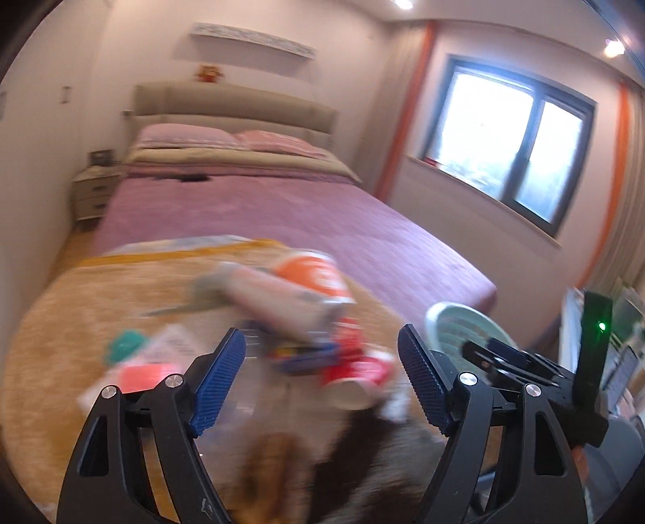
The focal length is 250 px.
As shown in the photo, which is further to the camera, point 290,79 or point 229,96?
point 290,79

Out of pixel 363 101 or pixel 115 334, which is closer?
pixel 115 334

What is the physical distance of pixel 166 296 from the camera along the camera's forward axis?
0.262 metres

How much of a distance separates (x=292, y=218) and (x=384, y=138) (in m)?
1.763

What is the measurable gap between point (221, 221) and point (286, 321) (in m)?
0.766

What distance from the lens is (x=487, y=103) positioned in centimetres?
147.8

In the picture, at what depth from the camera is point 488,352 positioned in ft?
0.568

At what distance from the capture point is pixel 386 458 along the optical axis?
0.180 meters

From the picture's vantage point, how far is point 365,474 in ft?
0.535

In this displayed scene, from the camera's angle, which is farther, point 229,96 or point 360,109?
point 360,109

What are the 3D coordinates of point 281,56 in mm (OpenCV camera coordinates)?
(-382, -1914, 1623)

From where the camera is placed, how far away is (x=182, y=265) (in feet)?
1.029

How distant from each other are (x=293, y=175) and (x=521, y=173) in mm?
1799

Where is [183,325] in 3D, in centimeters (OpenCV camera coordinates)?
(-15.8, 6.6, 24.3)

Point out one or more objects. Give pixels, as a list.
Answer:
- nightstand (95, 188)
- window (508, 140)

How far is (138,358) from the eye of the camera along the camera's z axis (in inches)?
6.31

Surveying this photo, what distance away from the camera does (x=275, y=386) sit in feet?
0.728

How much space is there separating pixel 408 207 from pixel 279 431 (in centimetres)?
236.4
